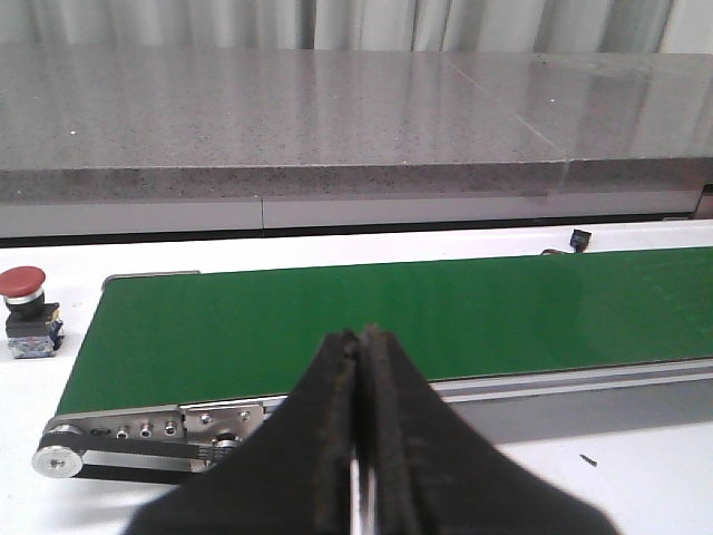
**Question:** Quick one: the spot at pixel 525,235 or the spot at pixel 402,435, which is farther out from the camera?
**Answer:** the spot at pixel 525,235

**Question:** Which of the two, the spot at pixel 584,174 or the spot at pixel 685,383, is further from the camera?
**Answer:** the spot at pixel 584,174

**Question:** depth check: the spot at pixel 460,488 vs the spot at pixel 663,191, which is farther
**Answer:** the spot at pixel 663,191

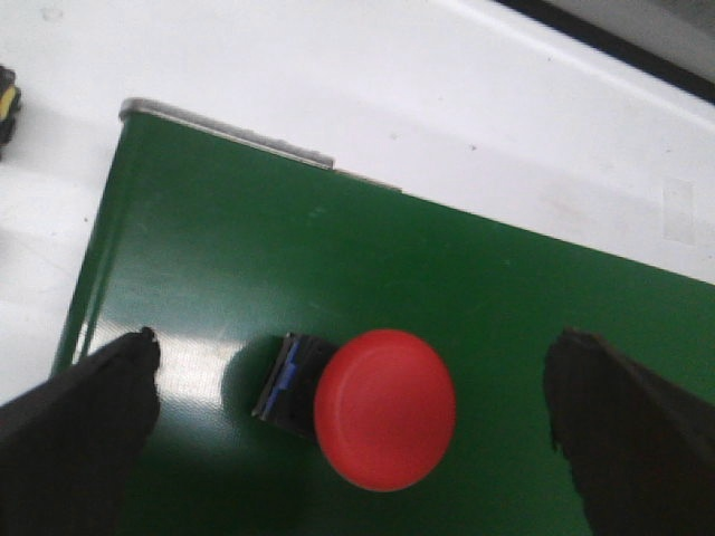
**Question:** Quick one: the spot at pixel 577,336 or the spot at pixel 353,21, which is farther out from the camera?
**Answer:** the spot at pixel 353,21

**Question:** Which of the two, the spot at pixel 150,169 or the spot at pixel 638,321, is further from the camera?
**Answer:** the spot at pixel 638,321

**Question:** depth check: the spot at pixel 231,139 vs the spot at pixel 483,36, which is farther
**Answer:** the spot at pixel 483,36

